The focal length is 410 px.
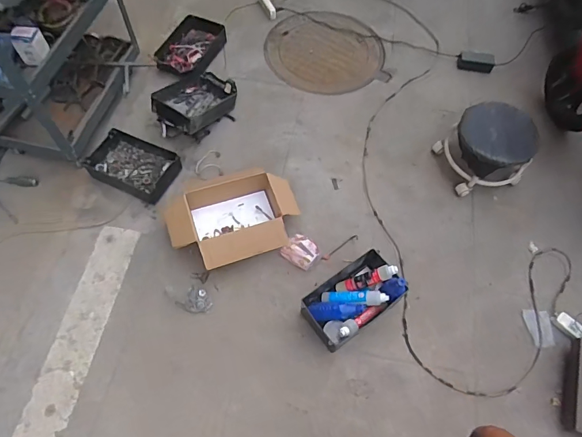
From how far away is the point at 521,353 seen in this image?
1.406m

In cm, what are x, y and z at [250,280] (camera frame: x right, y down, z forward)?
(-14.8, 23.2, 150.4)

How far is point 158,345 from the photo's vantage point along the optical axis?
1.363 meters

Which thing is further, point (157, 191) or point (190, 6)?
point (190, 6)

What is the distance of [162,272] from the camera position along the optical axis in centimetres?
149.9

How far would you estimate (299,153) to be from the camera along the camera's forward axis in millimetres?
1896

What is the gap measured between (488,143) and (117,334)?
1.578 meters

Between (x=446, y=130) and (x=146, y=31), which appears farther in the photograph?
(x=146, y=31)

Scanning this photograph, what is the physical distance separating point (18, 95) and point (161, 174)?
1.709ft

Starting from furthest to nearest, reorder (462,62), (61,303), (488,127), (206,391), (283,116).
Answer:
(462,62)
(283,116)
(488,127)
(61,303)
(206,391)

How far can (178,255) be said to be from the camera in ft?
4.997

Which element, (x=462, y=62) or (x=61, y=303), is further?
(x=462, y=62)

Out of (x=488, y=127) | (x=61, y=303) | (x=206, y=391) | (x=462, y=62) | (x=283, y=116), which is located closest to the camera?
(x=206, y=391)

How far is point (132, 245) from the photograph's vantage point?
158.1cm

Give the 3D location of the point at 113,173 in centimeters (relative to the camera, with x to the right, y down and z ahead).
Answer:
(-72.9, -18.0, 171.7)

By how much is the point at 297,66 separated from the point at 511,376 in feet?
5.539

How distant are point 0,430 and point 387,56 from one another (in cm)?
225.8

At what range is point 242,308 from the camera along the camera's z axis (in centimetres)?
145.0

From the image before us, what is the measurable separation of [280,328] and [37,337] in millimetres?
834

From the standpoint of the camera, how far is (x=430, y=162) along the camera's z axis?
1.784 metres

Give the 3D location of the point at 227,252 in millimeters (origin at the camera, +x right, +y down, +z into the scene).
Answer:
(-226, 124, 1466)

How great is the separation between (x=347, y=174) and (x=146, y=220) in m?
0.862

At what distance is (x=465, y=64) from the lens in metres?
2.160
